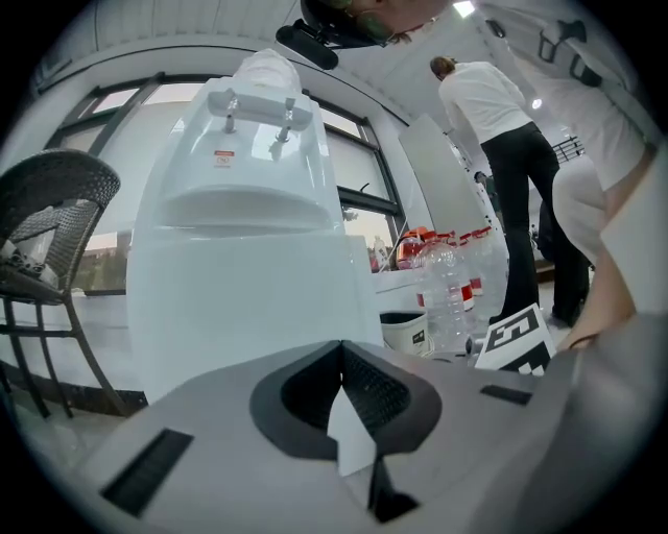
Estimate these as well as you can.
Looking through the camera, the point at [364, 151] is about 60.8 in away.
Measured from the camera, the point at [439, 135] is 41.2 in away.
In this photo, of the point at [408, 311] and the point at [391, 287], the one closer to the camera is the point at [408, 311].
Relative to the camera, the point at [467, 192] sits at a depth of 38.1 in.
